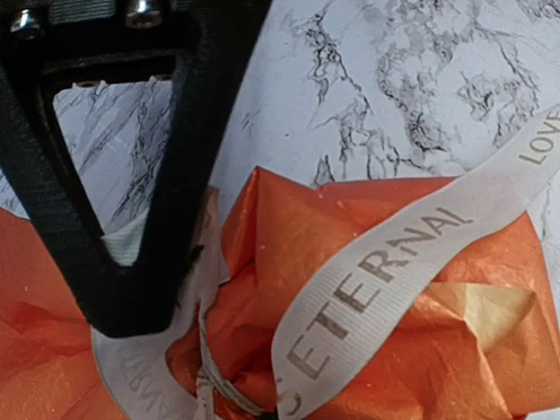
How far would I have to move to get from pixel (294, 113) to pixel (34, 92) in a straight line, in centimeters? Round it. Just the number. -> 17
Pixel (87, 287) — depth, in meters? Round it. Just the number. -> 0.07
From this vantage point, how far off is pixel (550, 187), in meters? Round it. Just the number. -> 0.13
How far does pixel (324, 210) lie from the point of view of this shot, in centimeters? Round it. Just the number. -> 11
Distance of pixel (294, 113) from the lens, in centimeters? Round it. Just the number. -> 22
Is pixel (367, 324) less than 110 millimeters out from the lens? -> yes
